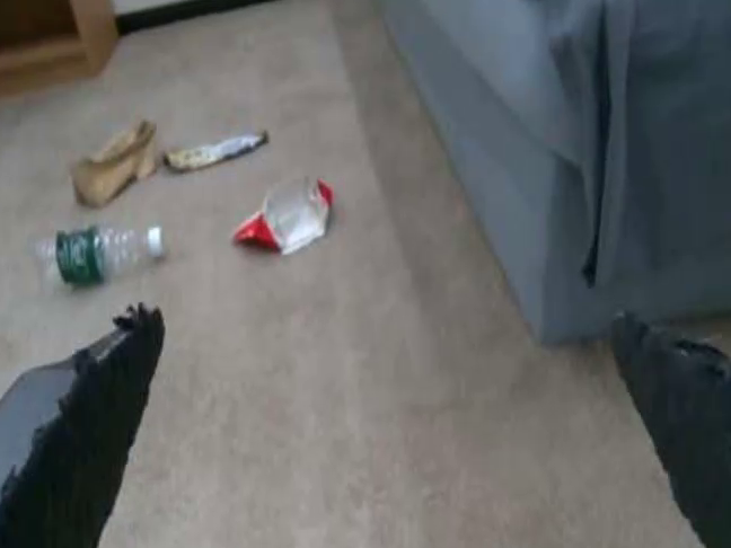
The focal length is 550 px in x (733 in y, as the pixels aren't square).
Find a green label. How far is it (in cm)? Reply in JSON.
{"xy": [77, 246], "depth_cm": 79.1}
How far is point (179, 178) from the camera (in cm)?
102.3
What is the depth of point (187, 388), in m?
0.647
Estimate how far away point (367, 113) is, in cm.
109.5
